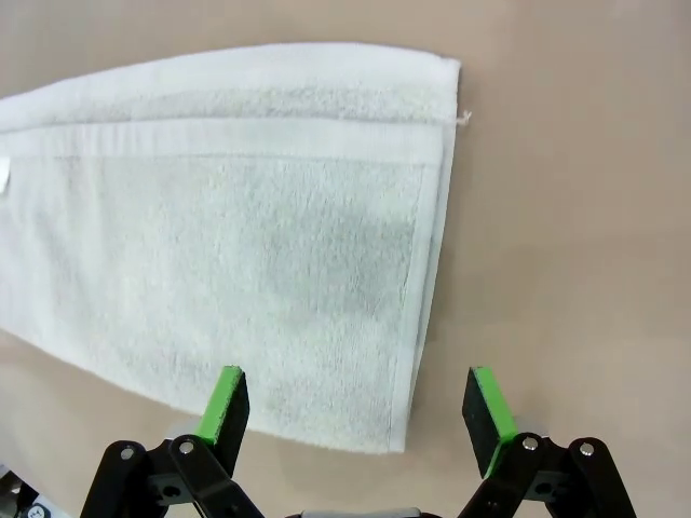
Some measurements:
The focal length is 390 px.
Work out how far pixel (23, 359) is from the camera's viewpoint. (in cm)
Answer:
26.1
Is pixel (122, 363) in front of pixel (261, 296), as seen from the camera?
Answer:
No
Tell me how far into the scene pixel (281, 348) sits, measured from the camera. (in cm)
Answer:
19.1
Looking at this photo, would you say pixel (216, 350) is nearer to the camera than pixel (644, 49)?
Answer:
No
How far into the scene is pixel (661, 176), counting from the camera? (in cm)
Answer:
13.1
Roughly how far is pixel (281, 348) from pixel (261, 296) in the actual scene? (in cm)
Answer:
2.8
